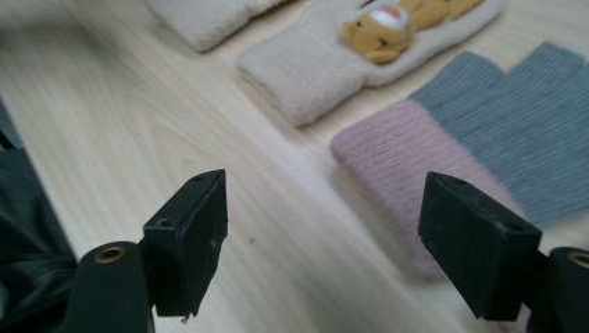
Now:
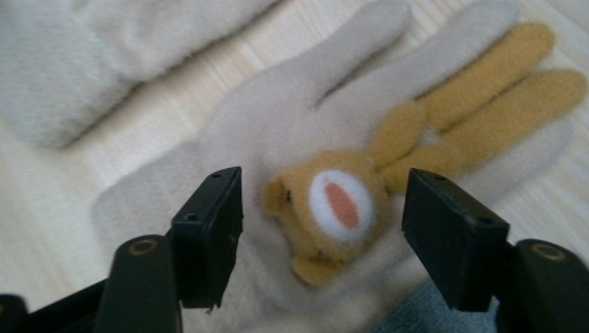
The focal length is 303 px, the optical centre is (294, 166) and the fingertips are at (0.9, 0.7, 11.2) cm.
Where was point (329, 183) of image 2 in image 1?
[381, 5]
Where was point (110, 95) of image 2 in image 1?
[241, 16]
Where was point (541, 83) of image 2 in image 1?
out of view
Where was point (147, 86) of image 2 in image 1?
[256, 21]
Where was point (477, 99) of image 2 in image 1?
out of view
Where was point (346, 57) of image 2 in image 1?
out of view
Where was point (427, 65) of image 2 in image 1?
out of view
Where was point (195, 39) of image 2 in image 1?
out of view
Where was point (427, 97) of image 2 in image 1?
out of view
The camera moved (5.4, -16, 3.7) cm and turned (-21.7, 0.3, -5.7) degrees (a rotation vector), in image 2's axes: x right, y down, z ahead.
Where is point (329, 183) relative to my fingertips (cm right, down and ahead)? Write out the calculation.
Same point in image 1: (381, 5)
Lens distortion: small
With the camera's turn undone = (381, 5) rotated by (21.7, -0.3, 5.7) degrees = (438, -175)
Disparity in y = -175 - 183 = -358 px
Pixels from centre = -175 - 166 = -341 px
Depth = (focal length * move down - pixels from centre * move ahead) / disparity = (303 * (-16) - (-341) * 3.7) / (-358) = (-4848 - (-1261.7)) / (-358) = -3586.3 / (-358) = 10.0 cm
Right of the camera = (x - centre x) * depth / focal length = (329 - 294) * 10.0 / 303 = 1.2 cm
Down from the camera = (y - centre y) * depth / focal length = (183 - 166) * 10.0 / 303 = 0.6 cm
Offset = (right, down, depth) - fingertips = (1.2, 0.6, 10.0) - (0.9, 0.7, 11.2) = (0.3, -0.1, -1.2) cm
Between the fingers? yes
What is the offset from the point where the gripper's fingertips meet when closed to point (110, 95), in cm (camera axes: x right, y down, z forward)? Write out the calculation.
Same point in image 1: (241, 16)
Lens distortion: small
With the camera's turn undone = (241, 16) rotated by (21.7, -0.3, 5.7) degrees = (248, -178)
Disparity in y = -178 - 95 = -273 px
Pixels from centre = -178 - 166 = -344 px
Depth = (focal length * move down - pixels from centre * move ahead) / disparity = (303 * (-16) - (-344) * 3.7) / (-273) = (-4848 - (-1272.8)) / (-273) = -3575.2 / (-273) = 13.1 cm
Right of the camera = (x - centre x) * depth / focal length = (110 - 294) * 13.1 / 303 = -8.0 cm
Down from the camera = (y - centre y) * depth / focal length = (95 - 166) * 13.1 / 303 = -3.1 cm
Offset = (right, down, depth) - fingertips = (-8.0, -3.1, 13.1) - (0.9, 0.7, 11.2) = (-8.9, -3.8, 1.9) cm
Between the fingers? no
